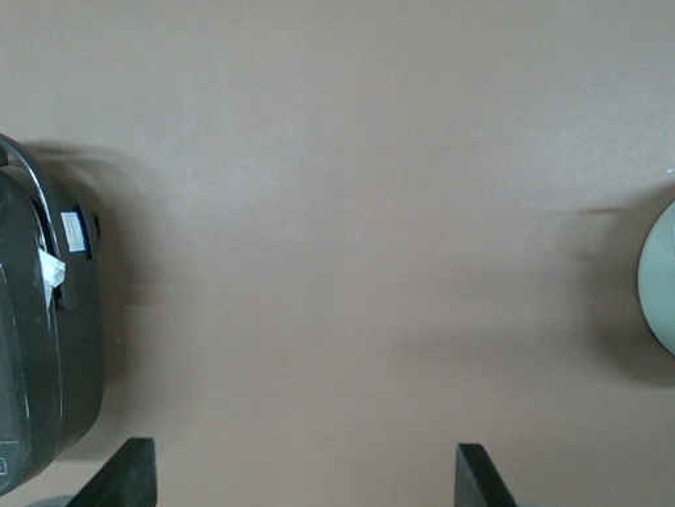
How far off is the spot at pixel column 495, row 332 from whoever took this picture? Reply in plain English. 645mm from the camera.
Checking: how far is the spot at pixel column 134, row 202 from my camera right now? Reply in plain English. That's 647mm.
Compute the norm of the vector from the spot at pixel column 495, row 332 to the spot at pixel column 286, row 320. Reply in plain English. approx 267mm
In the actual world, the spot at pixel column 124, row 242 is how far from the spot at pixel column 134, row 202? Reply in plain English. approx 54mm
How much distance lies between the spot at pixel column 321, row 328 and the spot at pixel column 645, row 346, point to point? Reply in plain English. About 414mm, straight-line.
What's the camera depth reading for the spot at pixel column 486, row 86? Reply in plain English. About 622mm.
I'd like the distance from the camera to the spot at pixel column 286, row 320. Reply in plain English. Around 652mm.
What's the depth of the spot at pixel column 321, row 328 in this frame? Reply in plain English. 651mm, roughly.
